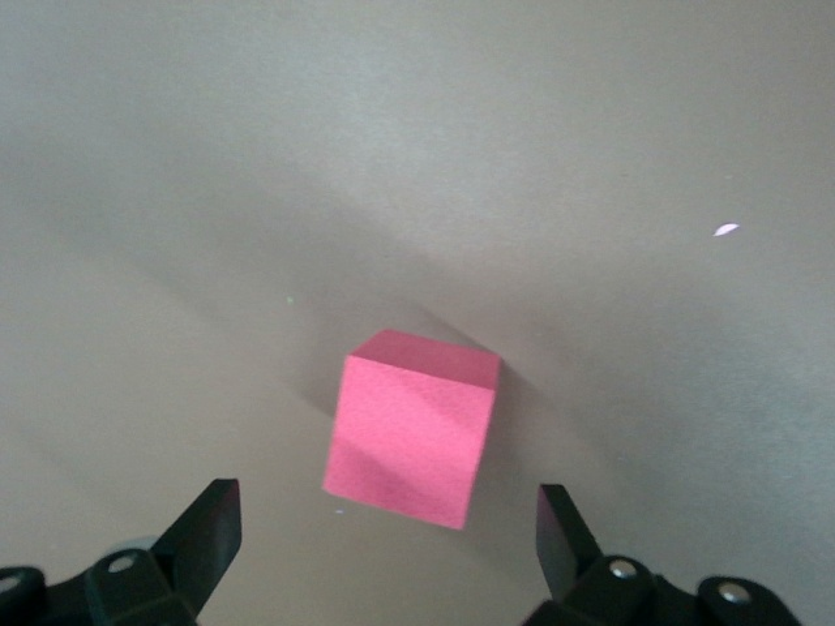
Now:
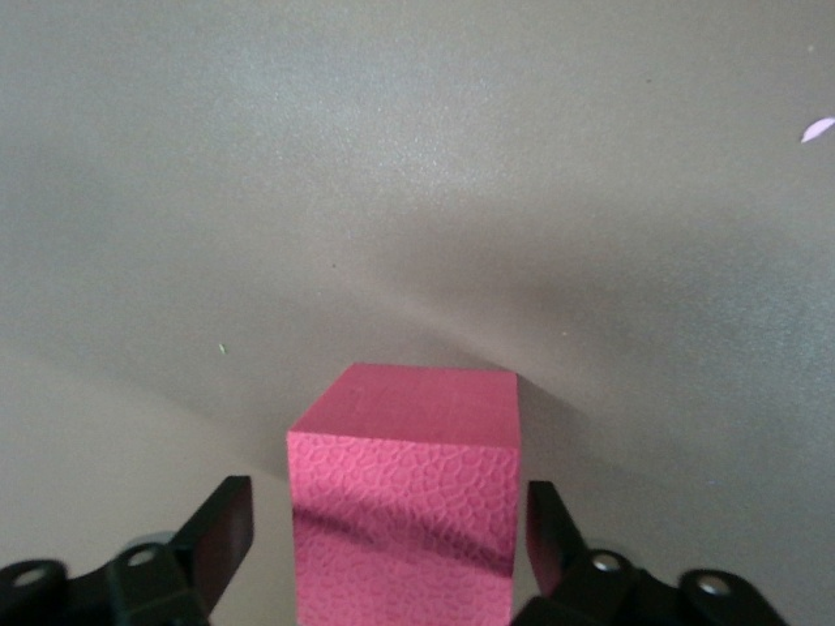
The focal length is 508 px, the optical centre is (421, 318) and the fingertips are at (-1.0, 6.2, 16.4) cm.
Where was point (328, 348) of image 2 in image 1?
[368, 314]
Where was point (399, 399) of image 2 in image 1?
[419, 353]
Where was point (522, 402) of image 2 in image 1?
[500, 377]
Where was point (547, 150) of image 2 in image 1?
[549, 206]
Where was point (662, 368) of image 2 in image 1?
[600, 371]
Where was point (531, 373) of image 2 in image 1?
[510, 358]
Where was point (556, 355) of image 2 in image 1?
[529, 348]
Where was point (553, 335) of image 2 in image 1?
[530, 334]
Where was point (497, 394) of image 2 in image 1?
[485, 364]
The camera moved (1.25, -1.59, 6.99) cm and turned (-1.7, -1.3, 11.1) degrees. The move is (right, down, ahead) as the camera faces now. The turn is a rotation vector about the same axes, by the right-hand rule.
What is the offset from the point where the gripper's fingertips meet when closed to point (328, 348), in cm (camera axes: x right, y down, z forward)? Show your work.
Same point in image 1: (368, 314)
Lens distortion: small
Corrected for the turn = (368, 314) rotated by (1.7, 1.3, -11.1) degrees = (378, 308)
Disparity in x = 378 - 328 = 50 px
Pixels from centre = 378 - 421 = -43 px
Depth = (focal length * move right - pixels from centre * move ahead) / disparity = (508 * 1.25 - (-43) * 6.99) / 50 = (635 - (-300.57)) / 50 = 935.57 / 50 = 18.7 cm
Right of the camera = (x - centre x) * depth / focal length = (328 - 421) * 18.7 / 508 = -3.4 cm
Down from the camera = (y - centre y) * depth / focal length = (348 - 318) * 18.7 / 508 = 1.1 cm
Offset = (right, down, depth) - fingertips = (-3.4, 1.1, 18.7) - (-1.0, 6.2, 16.4) = (-2.4, -5.1, 2.3) cm
Between the fingers? no
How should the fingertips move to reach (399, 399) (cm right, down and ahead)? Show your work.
Same point in image 1: (419, 353)
Lens distortion: small
Corrected for the turn = (419, 353) rotated by (1.7, 1.3, -11.1) degrees = (436, 337)
Disparity in y = 337 - 399 = -62 px
Pixels from centre = 337 - 318 = 19 px
Depth = (focal length * move down - pixels from centre * move ahead) / disparity = (508 * (-1.59) - 19 * 6.99) / (-62) = (-807.72 - 132.81) / (-62) = -940.53 / (-62) = 15.2 cm
Right of the camera = (x - centre x) * depth / focal length = (399 - 421) * 15.2 / 508 = -0.7 cm
Down from the camera = (y - centre y) * depth / focal length = (399 - 318) * 15.2 / 508 = 2.4 cm
Offset = (right, down, depth) - fingertips = (-0.7, 2.4, 15.2) - (-1.0, 6.2, 16.4) = (0.3, -3.8, -1.2) cm
Between the fingers? no
